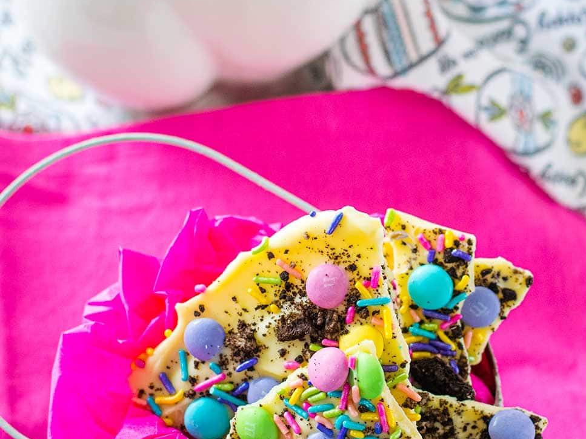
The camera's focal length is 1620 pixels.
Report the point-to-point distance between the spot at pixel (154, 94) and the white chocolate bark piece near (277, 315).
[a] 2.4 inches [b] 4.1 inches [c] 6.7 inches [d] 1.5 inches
c

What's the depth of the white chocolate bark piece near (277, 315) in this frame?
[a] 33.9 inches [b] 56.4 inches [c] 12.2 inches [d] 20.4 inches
d

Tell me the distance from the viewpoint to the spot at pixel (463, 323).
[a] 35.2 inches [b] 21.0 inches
b

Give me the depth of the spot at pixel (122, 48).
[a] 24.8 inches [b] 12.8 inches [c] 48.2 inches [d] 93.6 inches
a

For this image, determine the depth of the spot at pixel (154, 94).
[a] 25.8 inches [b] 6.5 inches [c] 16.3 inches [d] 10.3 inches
a

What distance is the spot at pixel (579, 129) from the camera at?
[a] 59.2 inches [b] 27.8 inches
b

